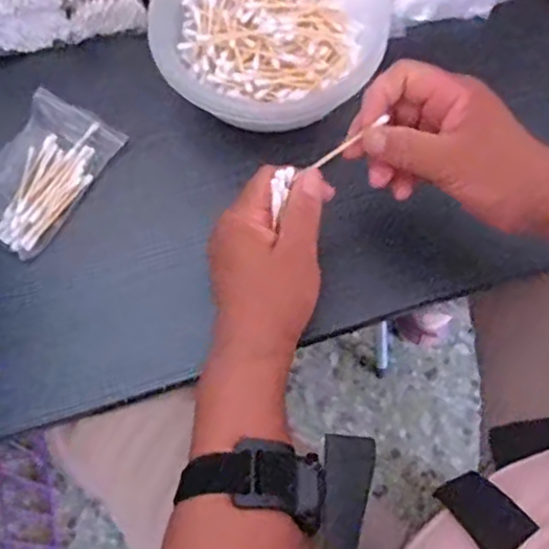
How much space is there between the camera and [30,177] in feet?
1.653

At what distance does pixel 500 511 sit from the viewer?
35.0cm

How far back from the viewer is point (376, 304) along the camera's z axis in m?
0.472

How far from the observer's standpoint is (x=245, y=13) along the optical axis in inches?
19.64

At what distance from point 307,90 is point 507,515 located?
30.8 cm

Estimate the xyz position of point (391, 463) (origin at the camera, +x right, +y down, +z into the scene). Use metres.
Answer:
(0.156, 0.251, 0.894)

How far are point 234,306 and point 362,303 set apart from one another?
0.111m

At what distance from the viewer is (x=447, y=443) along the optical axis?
90.7 centimetres

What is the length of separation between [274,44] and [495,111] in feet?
0.569

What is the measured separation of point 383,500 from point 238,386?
22.31 inches

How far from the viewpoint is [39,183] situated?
501 mm

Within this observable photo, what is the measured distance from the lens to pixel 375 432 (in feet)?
3.000

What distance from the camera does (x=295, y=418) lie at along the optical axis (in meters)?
0.919

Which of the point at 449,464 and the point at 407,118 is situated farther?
the point at 449,464

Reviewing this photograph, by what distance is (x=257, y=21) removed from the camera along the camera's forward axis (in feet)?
1.623

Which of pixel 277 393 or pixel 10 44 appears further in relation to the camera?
pixel 10 44

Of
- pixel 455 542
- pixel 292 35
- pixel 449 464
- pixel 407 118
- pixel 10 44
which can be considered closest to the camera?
pixel 455 542

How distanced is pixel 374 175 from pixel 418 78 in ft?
0.203

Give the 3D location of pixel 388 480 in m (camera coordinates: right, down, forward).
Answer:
(0.150, 0.270, 0.883)

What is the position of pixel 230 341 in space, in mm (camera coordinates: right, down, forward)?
(-25, 39, 392)

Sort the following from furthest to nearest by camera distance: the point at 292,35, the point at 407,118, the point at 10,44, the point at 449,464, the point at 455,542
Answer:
the point at 449,464 > the point at 10,44 > the point at 292,35 > the point at 407,118 > the point at 455,542

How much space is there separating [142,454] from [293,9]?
13.13 inches

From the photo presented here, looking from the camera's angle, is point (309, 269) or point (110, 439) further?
point (110, 439)
